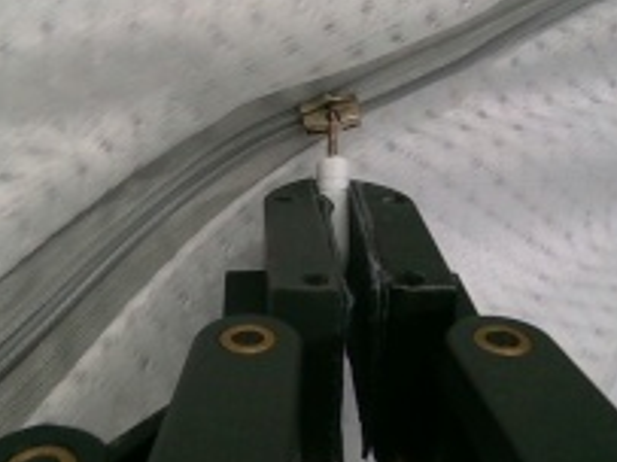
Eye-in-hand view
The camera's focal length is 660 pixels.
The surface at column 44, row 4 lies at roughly 11.4 cm from the camera.
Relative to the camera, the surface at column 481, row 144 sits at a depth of 13.3 cm.
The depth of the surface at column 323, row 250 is 8.8 cm.
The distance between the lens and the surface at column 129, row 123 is 10.6 cm.
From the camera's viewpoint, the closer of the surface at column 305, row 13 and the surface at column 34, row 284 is the surface at column 34, row 284.
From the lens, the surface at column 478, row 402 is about 6.4 cm away.
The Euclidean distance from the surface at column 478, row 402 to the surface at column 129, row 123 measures 7.1 cm.
